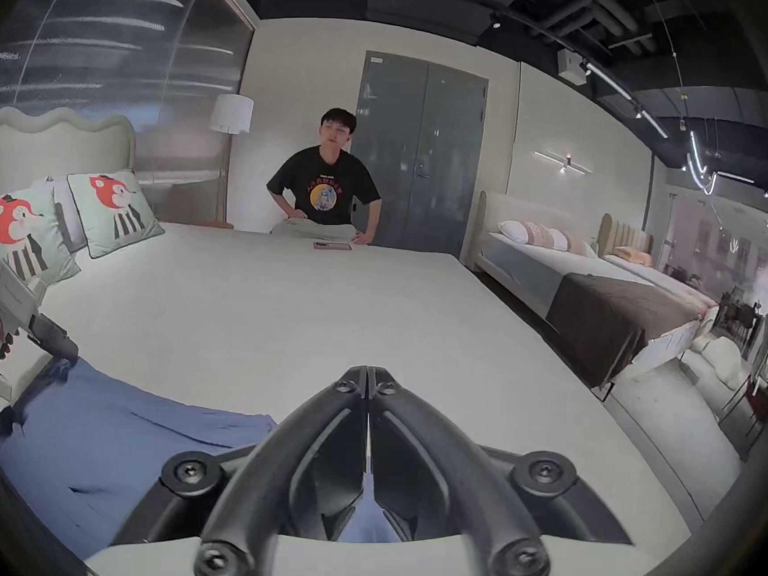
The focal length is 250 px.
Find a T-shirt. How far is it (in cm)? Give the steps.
Pixel: (322, 187)
Edge pixels: (306, 215), (349, 153)
Size in pixels = sqrt((349 - 306)^2 + (215 - 153)^2) = 75 px
True size: about 45.4 cm
Distance from the camera = focal length * true size / size in pixels = 250 * 45.4 / 75 = 151.3 cm
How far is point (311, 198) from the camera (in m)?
1.446
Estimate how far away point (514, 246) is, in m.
2.072
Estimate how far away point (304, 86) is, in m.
2.243
